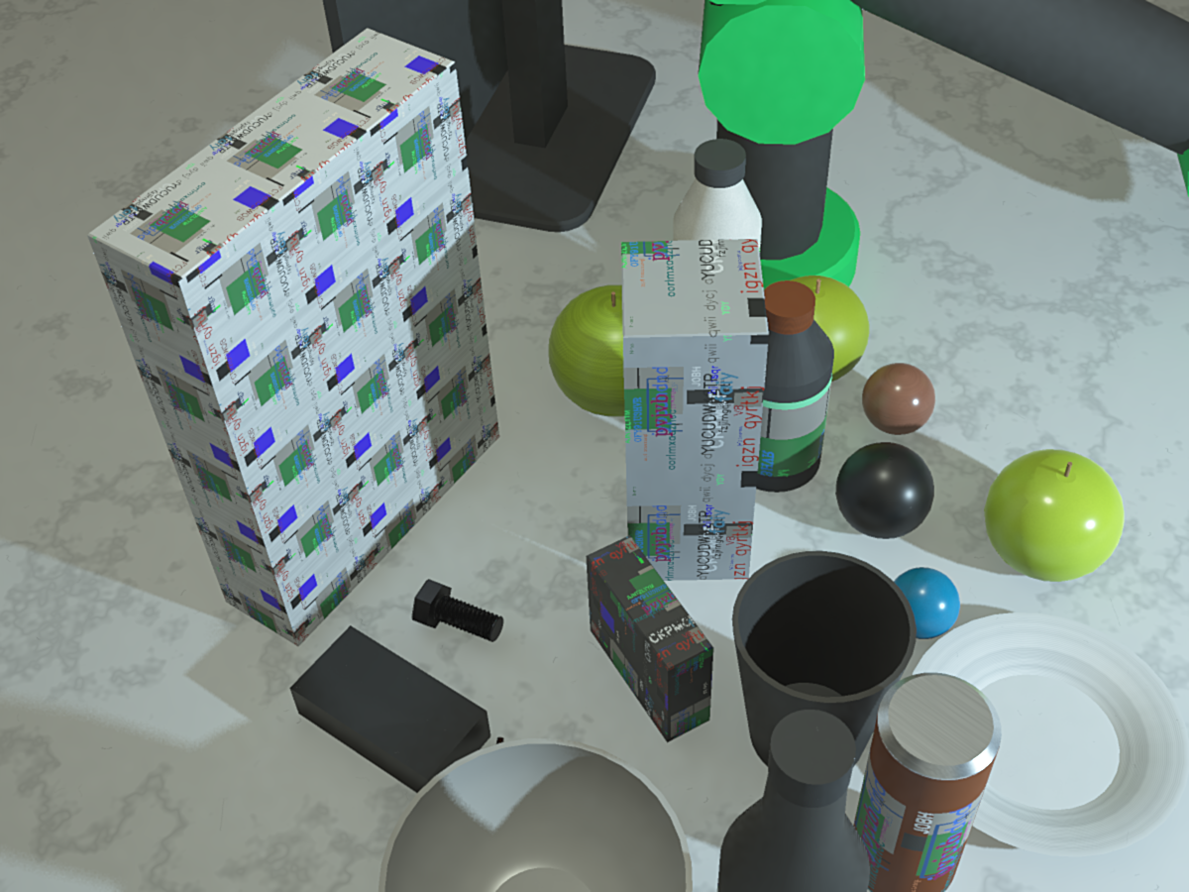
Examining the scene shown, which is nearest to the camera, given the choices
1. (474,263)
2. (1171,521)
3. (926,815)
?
(926,815)

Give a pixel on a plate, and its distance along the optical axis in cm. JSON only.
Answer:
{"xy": [1069, 733], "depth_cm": 77.3}

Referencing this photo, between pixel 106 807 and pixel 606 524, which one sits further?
pixel 606 524

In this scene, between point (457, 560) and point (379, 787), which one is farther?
point (457, 560)

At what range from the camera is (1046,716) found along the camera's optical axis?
0.780m

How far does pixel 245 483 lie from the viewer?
28.36 inches

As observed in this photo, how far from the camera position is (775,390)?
2.711 feet

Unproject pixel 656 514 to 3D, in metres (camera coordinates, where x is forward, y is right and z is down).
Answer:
(0.805, 0.034, 0.038)

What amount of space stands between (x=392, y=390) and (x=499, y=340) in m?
0.199

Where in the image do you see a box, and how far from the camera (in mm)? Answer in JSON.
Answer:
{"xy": [313, 326], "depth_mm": 714}

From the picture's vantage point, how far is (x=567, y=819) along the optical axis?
73.8 centimetres

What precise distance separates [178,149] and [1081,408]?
699 millimetres

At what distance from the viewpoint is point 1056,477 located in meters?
0.804

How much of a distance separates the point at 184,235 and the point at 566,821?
34.0cm

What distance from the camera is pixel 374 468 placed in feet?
2.679

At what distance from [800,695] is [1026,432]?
0.321 metres

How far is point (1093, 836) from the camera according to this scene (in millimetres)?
724

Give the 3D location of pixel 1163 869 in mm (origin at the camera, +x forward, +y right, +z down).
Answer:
(726, 282, 210)

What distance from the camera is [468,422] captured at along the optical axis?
88.7cm
